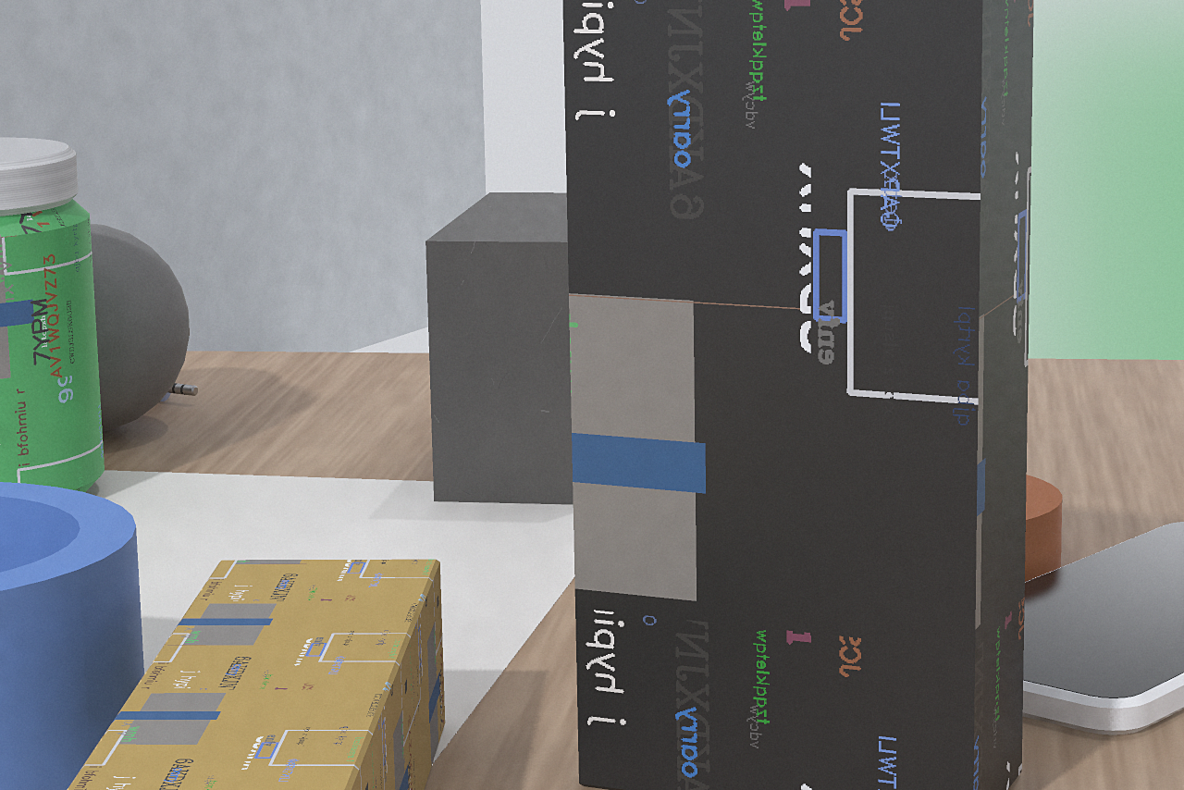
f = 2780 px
**Which is farther from the spot the photo was taken from, the spot at pixel <716, 111> or the block at <501, 351>?**
the block at <501, 351>

**So how far away from us is the spot at pixel <110, 353> in this picture? Roughly is fine.**
0.86 meters

**How far away from the viewer does the spot at pixel <916, 405> sit? Roughly is fine.**
0.52 meters

**Let me know the depth of the spot at pixel <545, 643>. Roughly is fine.**
0.66 meters

**Please report the distance between the lens and the spot at pixel <490, 461>. Roughly is fine.**
0.79 meters

